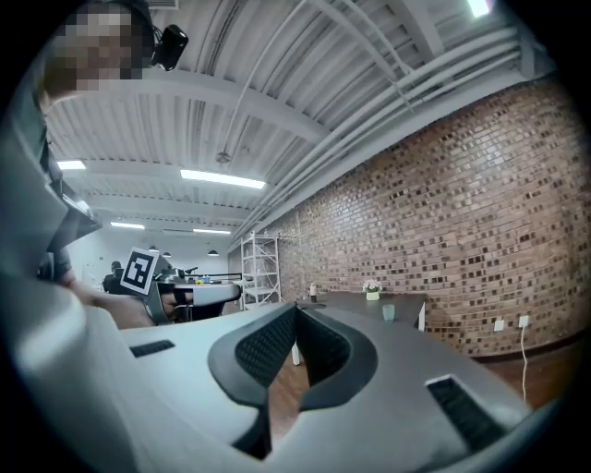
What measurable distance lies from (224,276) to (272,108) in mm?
4705

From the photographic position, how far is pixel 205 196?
9.904 ft

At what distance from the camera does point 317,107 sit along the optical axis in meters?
1.36

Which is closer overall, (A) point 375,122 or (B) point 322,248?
(A) point 375,122

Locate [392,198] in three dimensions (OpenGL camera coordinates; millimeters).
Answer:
(1033, 368, -1291)

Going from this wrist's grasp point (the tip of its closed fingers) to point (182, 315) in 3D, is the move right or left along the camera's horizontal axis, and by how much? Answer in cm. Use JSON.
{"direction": "left", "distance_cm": 17.4}

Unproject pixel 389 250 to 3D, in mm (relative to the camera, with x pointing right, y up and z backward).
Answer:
(982, -191, -1304)

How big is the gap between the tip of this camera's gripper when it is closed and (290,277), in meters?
2.77

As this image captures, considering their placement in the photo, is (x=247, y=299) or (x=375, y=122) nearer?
(x=375, y=122)

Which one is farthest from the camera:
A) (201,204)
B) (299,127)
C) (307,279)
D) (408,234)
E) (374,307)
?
(201,204)

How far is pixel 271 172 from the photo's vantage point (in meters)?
2.53

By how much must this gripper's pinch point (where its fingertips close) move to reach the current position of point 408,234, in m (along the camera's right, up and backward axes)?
(1.111, 0.038, -1.044)

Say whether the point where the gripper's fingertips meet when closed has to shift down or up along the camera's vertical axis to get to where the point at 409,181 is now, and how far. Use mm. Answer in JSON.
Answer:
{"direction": "up", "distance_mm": 574}

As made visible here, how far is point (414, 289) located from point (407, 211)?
2.532ft

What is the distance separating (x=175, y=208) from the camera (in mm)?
2914

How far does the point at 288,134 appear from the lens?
5.705 feet

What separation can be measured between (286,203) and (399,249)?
91.81 inches

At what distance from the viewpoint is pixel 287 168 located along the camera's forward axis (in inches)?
96.88

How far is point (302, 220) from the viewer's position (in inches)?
100.11

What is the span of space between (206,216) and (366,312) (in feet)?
13.06

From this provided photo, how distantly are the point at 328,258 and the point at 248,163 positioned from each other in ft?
6.75

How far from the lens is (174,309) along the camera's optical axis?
0.16 meters

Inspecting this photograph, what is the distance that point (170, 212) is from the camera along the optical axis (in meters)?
2.83

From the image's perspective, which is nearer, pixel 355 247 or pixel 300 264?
pixel 355 247

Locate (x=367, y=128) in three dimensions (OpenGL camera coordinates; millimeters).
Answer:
(804, 1174, -1261)

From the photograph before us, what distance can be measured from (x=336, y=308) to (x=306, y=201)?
6.056 ft

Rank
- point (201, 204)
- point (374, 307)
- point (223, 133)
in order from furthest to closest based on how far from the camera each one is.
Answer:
1. point (201, 204)
2. point (223, 133)
3. point (374, 307)
